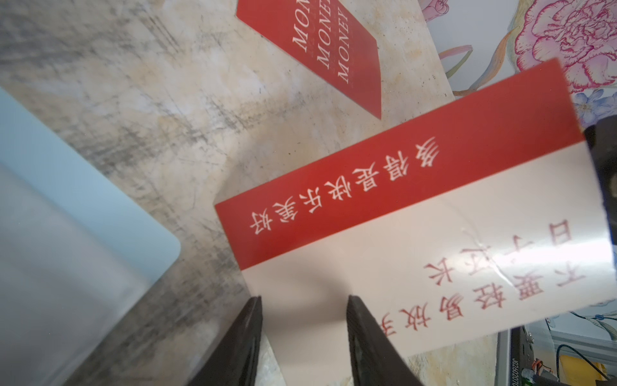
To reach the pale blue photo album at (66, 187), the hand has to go left.
